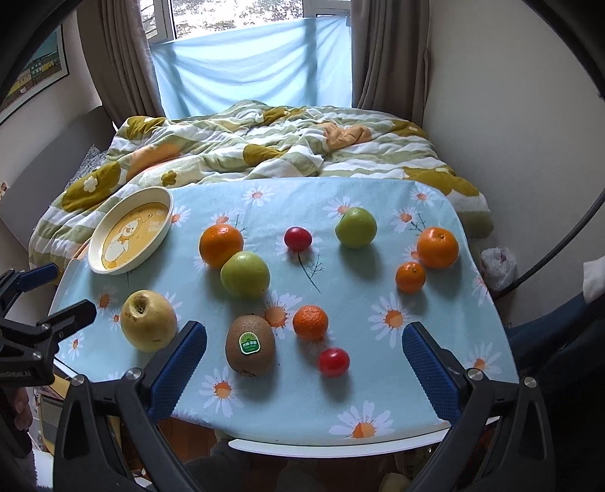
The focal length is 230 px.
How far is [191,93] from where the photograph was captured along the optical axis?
1.17 m

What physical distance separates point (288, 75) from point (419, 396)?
1.64 metres

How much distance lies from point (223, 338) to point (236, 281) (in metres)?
0.07

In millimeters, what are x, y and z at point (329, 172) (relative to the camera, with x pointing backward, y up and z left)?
(-730, 287, -88)

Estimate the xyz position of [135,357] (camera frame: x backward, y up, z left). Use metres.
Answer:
(-0.219, -0.126, 0.212)

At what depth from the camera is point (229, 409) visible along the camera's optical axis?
0.626 ft

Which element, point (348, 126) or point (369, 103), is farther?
point (369, 103)

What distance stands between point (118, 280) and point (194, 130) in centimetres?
82.9

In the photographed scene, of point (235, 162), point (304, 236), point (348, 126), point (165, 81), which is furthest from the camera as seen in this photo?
point (165, 81)

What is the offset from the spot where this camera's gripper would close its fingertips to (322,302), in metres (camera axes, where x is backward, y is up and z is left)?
(-0.134, -0.013, -0.021)

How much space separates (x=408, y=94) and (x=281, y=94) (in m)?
0.81

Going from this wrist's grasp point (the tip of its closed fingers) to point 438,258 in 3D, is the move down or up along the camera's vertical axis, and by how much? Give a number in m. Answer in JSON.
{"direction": "up", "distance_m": 0.037}

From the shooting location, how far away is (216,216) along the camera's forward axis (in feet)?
1.17

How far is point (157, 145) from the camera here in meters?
0.76

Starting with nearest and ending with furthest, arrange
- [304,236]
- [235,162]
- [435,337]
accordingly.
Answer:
1. [435,337]
2. [304,236]
3. [235,162]

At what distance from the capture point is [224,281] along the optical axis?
0.800 ft

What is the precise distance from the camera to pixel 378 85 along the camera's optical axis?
1.03 meters

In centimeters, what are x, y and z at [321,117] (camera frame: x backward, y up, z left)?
(-97.1, 68.3, -8.7)

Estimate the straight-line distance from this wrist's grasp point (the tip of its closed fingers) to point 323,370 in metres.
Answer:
0.10

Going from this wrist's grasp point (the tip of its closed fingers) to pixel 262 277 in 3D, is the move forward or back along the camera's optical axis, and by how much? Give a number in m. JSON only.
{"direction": "forward", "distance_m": 0.115}

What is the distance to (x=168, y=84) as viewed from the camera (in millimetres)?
1066

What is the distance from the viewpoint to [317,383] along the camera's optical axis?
0.21 meters

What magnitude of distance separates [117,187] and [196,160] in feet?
1.32

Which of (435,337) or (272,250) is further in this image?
(272,250)

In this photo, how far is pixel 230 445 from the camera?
0.15 meters

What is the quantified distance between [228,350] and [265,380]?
0.05 m
